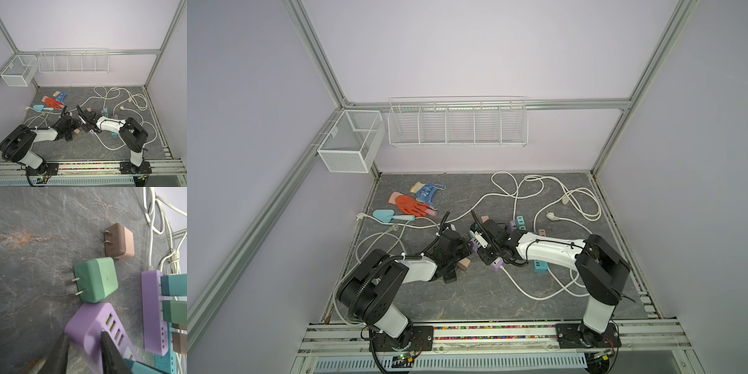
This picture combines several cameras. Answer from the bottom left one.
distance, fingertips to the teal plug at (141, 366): 6.4 cm
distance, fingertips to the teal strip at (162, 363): 26.6 cm
